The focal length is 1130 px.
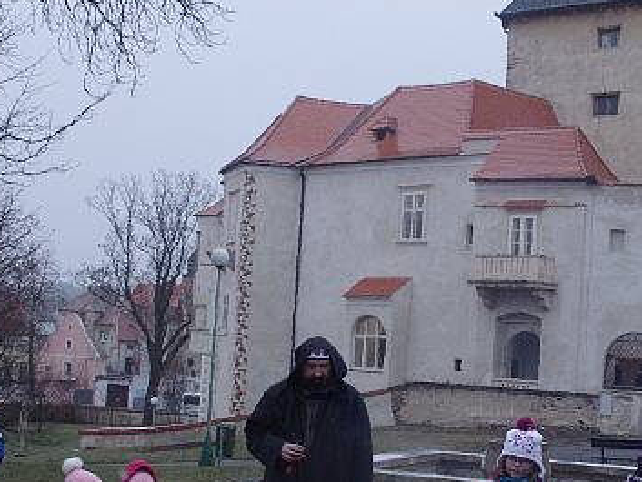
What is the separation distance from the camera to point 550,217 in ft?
118

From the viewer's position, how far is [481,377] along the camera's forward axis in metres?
37.2

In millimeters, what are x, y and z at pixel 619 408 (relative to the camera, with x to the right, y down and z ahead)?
(7916, 4436, 29469)

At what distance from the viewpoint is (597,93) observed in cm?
4079

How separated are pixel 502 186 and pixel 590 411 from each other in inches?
338

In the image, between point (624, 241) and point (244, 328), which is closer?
point (624, 241)

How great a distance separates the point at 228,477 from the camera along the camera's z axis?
60.3 ft

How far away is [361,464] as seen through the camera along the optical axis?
22.9 feet

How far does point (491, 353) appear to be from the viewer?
37285 mm

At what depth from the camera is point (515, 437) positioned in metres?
5.97

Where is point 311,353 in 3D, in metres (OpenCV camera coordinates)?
(-0.05, 0.70, 6.98)

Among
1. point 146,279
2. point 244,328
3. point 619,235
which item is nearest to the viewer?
point 619,235

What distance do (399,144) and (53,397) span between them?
20722 millimetres

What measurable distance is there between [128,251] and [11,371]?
2277 centimetres

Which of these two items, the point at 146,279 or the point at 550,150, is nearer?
the point at 550,150

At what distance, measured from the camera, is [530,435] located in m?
6.03

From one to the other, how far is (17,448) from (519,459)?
2605 cm

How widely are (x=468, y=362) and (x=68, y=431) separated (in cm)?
1354

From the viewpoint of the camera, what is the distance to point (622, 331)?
1355 inches

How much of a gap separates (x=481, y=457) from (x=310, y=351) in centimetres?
999

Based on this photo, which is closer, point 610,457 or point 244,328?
point 610,457

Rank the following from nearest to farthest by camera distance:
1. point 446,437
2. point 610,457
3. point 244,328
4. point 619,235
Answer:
point 610,457 → point 446,437 → point 619,235 → point 244,328

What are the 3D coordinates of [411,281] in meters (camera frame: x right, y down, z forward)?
(3.19, 1.41, 39.54)
